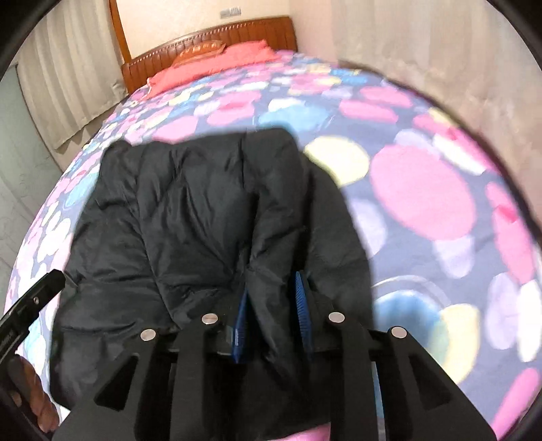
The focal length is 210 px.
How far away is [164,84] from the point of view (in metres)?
0.963

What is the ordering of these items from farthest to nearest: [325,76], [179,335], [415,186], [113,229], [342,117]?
[325,76] > [342,117] > [415,186] > [113,229] > [179,335]

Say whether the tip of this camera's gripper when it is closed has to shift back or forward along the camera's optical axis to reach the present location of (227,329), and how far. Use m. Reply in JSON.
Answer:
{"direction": "back", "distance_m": 0.060}

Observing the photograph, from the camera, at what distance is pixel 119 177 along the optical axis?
18.4cm

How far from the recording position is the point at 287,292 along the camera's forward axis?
11.1cm

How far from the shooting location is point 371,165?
0.829ft

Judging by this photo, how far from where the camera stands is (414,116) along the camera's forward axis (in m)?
0.343

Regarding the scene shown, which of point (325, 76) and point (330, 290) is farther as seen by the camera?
point (325, 76)

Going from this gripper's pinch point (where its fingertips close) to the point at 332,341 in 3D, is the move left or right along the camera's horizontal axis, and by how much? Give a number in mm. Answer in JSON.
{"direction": "right", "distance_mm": 19}

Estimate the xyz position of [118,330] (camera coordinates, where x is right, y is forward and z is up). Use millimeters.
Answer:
(-137, 128, -91)

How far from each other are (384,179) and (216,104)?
1.618 ft

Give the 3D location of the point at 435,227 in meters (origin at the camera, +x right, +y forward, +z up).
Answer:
(0.182, 0.182, 0.000)

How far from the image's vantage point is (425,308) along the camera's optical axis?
140 mm

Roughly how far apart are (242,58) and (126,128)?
823mm

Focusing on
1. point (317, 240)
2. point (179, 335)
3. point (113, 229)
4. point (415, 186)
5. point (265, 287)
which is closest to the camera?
point (179, 335)

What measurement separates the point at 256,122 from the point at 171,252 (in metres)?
0.325

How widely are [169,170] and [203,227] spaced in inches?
2.73

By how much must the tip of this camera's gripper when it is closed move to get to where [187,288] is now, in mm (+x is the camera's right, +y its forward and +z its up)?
(-69, 18, -11)

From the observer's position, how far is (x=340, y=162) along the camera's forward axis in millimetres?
265

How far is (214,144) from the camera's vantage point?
0.582 feet

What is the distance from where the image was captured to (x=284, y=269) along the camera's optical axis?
118mm

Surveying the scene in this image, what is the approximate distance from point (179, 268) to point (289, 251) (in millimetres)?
90

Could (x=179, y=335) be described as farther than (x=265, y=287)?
No

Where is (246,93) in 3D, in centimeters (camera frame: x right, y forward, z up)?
(-8.1, 52.0, 39.5)

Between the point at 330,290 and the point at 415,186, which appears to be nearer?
the point at 330,290

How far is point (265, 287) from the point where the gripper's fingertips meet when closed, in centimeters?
2.1

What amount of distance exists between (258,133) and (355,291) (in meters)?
0.153
